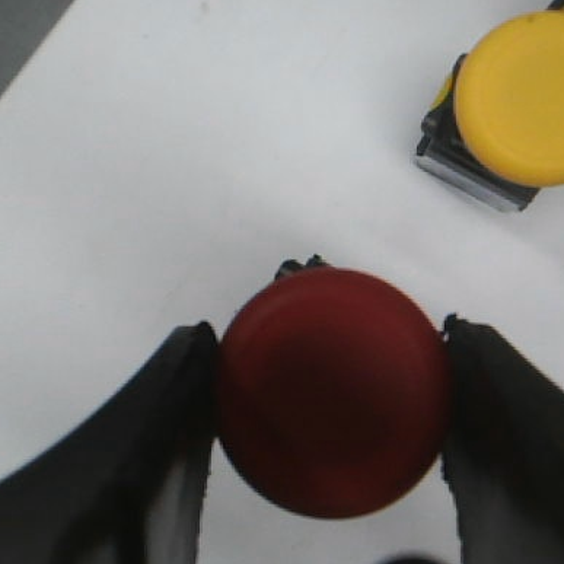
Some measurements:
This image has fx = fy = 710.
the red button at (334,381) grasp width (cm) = 4
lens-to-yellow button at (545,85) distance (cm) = 16
